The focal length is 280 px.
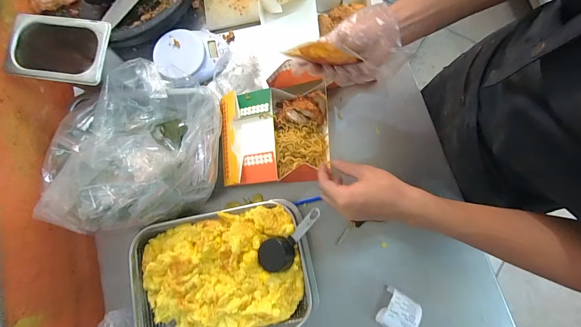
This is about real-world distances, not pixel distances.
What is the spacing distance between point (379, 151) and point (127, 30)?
562mm

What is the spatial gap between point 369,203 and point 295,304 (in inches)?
9.34

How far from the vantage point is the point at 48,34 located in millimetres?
540

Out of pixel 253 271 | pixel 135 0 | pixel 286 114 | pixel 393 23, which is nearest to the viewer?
pixel 393 23

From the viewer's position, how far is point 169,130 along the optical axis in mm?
568

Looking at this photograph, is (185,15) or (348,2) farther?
(185,15)

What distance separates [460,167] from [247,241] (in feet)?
1.239

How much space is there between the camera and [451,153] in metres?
0.492

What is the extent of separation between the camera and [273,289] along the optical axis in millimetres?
459

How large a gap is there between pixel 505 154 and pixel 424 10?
8.11 inches

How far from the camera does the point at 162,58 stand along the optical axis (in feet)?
1.849

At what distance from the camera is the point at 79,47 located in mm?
571

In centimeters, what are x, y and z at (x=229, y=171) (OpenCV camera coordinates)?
(-11.3, 1.5, 51.9)

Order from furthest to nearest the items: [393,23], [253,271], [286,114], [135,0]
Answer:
[135,0], [286,114], [253,271], [393,23]

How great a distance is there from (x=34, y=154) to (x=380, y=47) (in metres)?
0.629

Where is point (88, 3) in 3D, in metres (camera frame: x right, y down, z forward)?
(-0.418, -0.330, 0.582)

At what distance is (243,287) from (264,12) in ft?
1.701

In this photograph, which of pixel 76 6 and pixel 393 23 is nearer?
pixel 393 23

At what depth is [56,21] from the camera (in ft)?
1.590

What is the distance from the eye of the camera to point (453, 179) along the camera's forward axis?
495mm

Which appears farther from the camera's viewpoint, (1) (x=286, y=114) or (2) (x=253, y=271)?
(1) (x=286, y=114)

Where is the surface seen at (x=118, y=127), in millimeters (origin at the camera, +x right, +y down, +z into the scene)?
(-320, -68, 525)

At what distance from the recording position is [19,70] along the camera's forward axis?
1.557 ft
